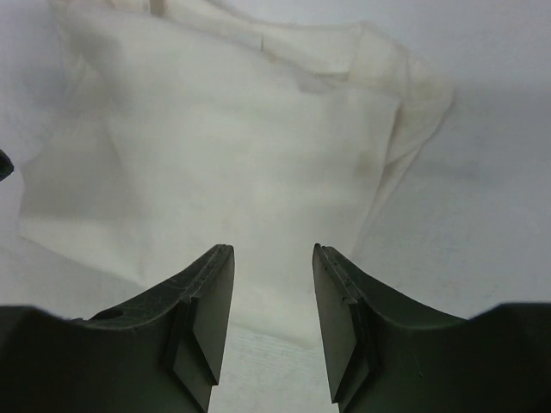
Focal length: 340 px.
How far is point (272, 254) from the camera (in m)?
0.28
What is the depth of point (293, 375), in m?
0.30
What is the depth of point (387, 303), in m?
0.08
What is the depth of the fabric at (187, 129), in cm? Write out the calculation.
True size ≈ 26.3 cm
Opposite edges: (72, 83), (381, 206)
Size in pixels = √((381 - 72)² + (206 - 83)²) = 333 px
Distance = focal length · true size / size in pixels = 340 · 26.3 / 333 = 26.9 cm
